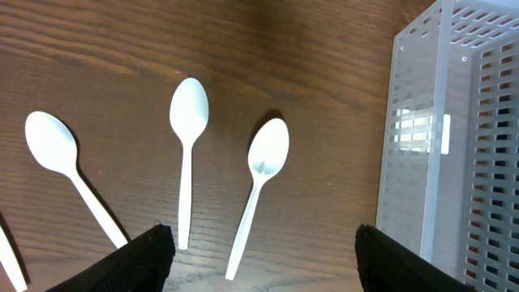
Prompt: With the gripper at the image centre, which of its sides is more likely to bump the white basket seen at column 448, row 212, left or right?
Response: Right

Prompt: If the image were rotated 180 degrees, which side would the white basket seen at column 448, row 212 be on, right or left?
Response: Left

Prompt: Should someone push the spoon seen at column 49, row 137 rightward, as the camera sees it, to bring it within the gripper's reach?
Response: Yes

